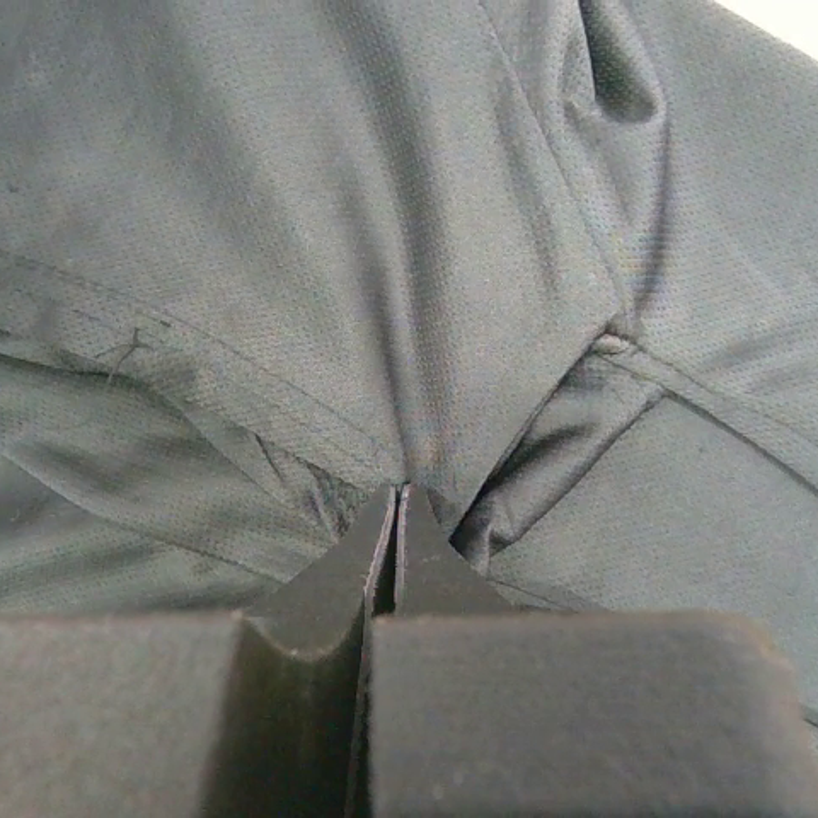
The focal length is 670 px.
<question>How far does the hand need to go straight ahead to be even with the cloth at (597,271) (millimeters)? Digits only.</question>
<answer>53</answer>
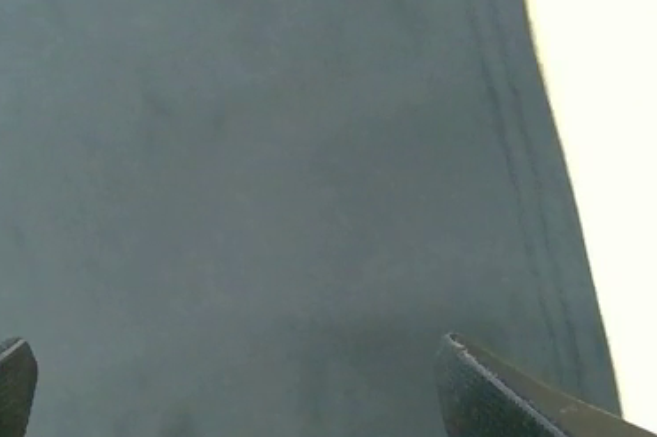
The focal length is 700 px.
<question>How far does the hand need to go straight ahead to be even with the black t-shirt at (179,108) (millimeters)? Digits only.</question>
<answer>150</answer>
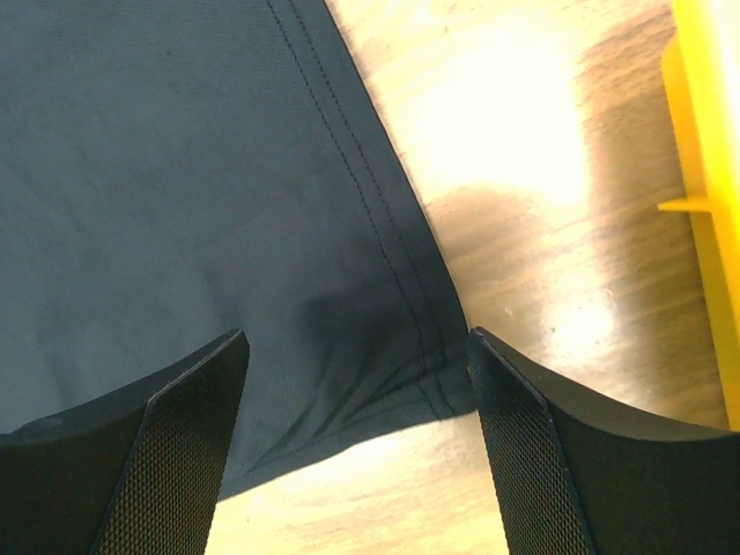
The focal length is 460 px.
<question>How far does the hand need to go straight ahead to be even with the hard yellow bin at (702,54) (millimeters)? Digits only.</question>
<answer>11</answer>
